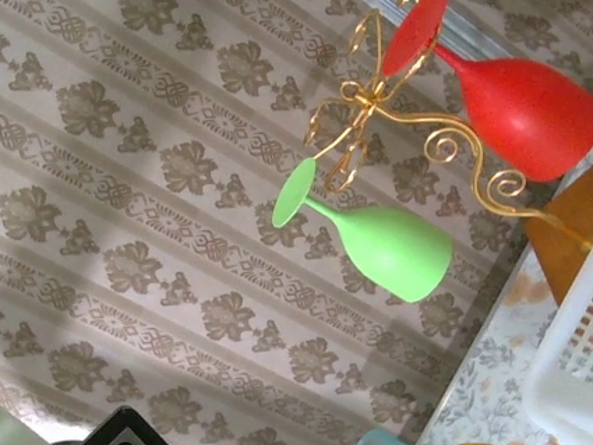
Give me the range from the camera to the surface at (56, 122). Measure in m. Around 0.63 m.
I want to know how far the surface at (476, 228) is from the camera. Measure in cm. Around 78 cm.
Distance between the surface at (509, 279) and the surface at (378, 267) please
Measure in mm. Around 289 mm.
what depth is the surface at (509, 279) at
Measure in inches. Around 29 in.
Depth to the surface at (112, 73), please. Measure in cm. Around 64 cm.
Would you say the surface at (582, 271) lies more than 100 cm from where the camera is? No.
